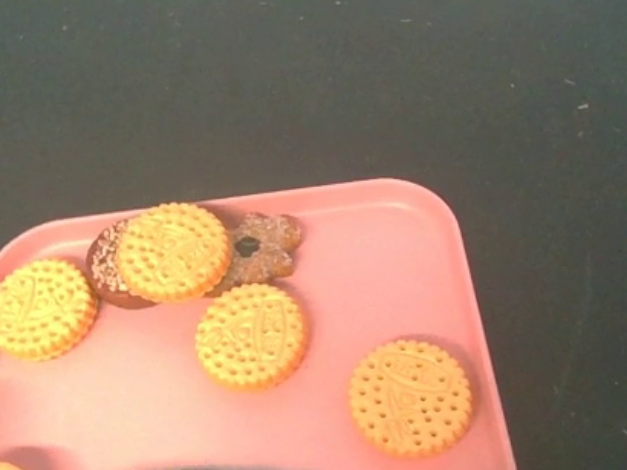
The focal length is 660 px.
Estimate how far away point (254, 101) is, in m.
0.368
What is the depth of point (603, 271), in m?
0.288
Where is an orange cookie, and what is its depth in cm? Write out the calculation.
Pixel: (409, 386)
Endpoints: (349, 398), (471, 398)
Size in pixels = 471 - 349 = 122 px
True size ≈ 4.6 cm
Depth = focal length · true size / size in pixels = 660 · 4.6 / 122 = 24.9 cm
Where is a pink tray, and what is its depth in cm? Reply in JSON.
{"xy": [89, 417], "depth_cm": 27.1}
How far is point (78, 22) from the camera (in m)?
0.425
